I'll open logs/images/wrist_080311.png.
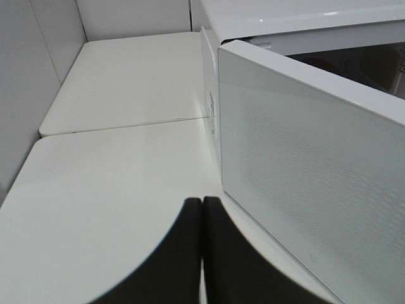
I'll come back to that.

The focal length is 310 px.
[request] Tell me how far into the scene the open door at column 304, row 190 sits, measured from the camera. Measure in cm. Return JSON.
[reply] {"value_cm": 33.1}
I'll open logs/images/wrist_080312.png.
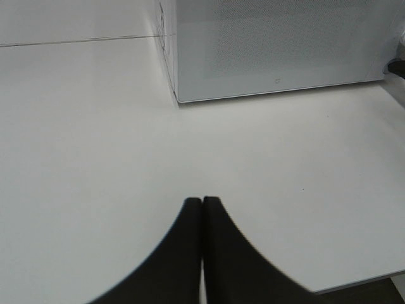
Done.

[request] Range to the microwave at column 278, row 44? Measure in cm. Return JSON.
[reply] {"value_cm": 44.2}
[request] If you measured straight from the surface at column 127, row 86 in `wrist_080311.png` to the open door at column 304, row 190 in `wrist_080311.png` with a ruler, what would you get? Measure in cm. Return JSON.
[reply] {"value_cm": 62.4}
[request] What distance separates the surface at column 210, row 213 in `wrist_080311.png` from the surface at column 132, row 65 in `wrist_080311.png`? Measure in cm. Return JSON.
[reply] {"value_cm": 89.9}
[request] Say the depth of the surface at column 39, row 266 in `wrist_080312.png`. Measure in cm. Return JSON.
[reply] {"value_cm": 33.5}
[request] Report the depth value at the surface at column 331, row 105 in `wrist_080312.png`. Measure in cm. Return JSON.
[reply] {"value_cm": 51.8}
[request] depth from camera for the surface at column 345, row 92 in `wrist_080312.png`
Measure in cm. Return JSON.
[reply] {"value_cm": 54.0}
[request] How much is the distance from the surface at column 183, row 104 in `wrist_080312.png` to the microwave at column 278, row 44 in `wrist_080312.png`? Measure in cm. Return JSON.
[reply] {"value_cm": 17.0}
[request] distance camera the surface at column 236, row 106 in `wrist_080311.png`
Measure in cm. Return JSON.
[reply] {"value_cm": 38.2}
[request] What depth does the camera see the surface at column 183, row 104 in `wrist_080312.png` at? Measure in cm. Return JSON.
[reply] {"value_cm": 50.2}
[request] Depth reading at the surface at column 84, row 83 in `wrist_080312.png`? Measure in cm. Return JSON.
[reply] {"value_cm": 52.6}
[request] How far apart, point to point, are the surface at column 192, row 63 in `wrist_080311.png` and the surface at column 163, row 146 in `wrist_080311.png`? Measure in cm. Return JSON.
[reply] {"value_cm": 39.6}
